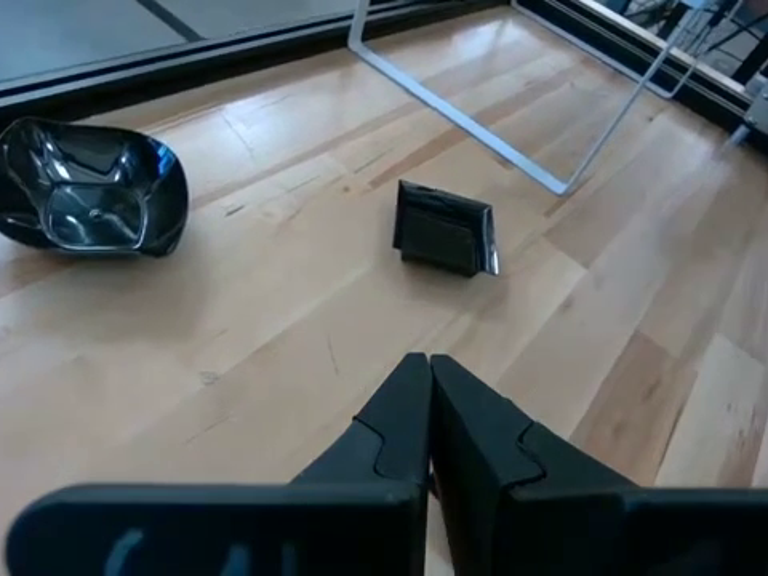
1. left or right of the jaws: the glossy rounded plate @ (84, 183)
I'd say left.
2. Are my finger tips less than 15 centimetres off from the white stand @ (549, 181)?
No
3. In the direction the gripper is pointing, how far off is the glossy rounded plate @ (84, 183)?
15.6 centimetres from the fingertips.
